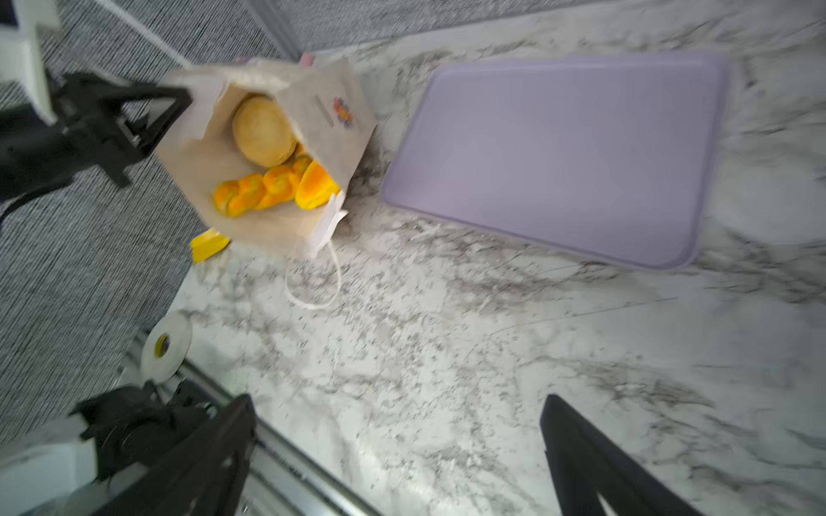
1. If this photo were printed and then turned round through a half circle, which side would the round bun be on, left or right?
right
2. On which side of the round bun, left or right as the camera sees it, should a brace go so it doesn't tip when the gripper pushes it sideways?
left
